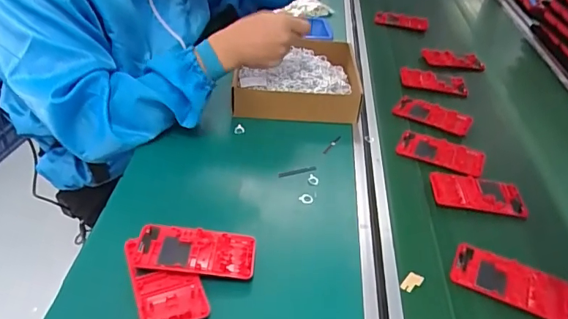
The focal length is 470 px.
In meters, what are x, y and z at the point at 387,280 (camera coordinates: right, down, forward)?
(0.114, 0.133, 0.510)

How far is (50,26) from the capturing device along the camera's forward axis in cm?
62.4

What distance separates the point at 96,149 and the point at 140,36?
0.685 ft

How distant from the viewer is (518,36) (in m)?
1.134

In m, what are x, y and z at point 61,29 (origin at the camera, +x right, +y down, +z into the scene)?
(-0.299, -0.175, 0.631)

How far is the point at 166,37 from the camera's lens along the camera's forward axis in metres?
0.783

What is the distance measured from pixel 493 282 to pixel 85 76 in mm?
561

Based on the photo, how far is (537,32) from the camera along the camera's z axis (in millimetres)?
1107

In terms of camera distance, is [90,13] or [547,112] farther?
[547,112]

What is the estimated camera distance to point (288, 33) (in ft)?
2.110

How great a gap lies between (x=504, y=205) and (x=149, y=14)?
621 mm

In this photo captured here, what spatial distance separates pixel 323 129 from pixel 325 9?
504 millimetres

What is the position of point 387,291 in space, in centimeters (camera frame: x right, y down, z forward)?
(11.2, 14.2, 50.2)

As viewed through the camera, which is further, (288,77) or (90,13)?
(288,77)

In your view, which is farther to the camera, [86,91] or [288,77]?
[288,77]

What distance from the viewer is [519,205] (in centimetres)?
60.8

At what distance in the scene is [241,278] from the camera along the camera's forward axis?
47.8 cm

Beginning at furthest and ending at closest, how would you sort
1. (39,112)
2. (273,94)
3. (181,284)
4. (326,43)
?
(326,43), (273,94), (39,112), (181,284)

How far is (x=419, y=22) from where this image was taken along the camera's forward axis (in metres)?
1.112

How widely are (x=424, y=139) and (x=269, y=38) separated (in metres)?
0.282

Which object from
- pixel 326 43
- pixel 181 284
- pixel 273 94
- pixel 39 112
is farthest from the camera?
pixel 326 43

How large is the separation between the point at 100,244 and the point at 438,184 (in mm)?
431

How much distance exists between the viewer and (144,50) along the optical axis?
0.755 meters
